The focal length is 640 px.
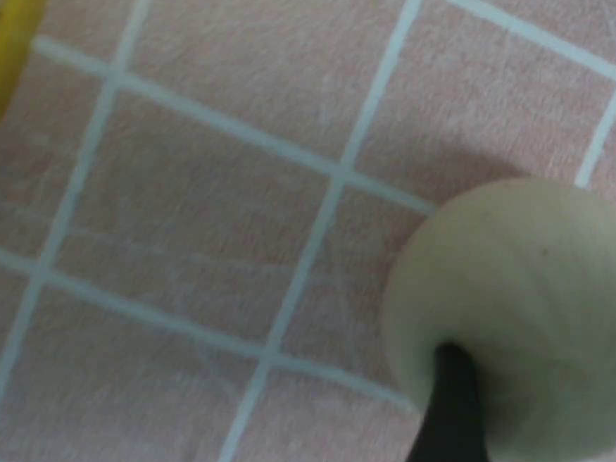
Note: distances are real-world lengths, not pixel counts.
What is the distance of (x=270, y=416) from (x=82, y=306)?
0.049 m

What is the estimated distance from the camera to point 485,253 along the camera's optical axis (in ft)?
0.360

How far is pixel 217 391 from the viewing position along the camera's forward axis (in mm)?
148

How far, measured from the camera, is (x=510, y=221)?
0.363 feet

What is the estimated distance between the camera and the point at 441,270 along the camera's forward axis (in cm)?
11.5

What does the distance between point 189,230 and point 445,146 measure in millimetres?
60

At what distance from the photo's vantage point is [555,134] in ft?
0.469

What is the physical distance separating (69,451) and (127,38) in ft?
0.302

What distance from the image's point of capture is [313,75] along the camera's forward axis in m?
0.140

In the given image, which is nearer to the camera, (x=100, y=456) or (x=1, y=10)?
(x=1, y=10)

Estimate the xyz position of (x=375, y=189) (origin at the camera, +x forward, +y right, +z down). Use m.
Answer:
(0.143, 0.015, -0.009)

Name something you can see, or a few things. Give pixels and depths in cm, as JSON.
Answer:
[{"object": "bun", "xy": [528, 313], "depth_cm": 10.6}]

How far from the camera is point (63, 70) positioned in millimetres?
138

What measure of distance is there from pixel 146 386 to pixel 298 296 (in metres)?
0.040

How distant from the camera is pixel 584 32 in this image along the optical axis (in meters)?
0.140

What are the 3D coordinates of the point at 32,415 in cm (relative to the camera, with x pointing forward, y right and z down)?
(14.7, -6.1, 4.1)
